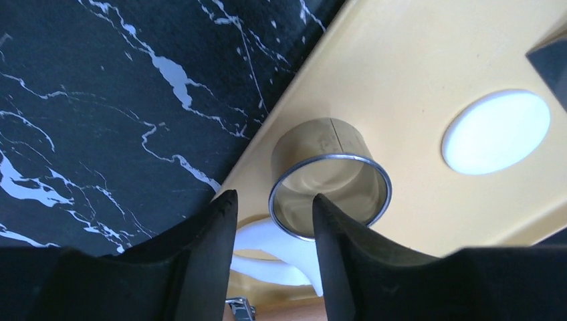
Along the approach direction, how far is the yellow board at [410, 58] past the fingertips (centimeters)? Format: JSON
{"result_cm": 4.2}
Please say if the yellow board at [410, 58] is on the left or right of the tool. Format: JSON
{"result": "right"}
